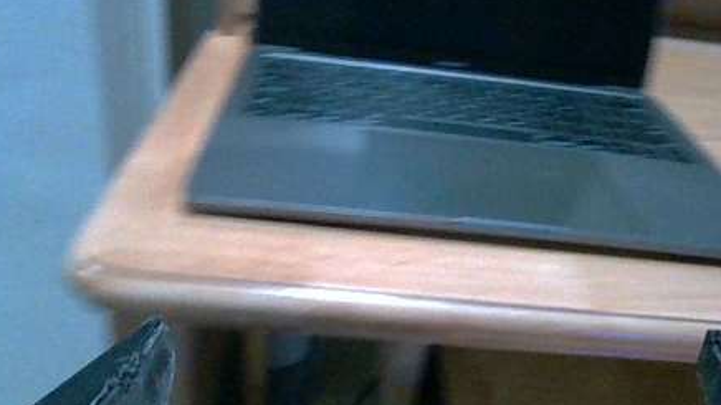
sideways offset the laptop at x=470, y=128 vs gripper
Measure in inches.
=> right 1.9
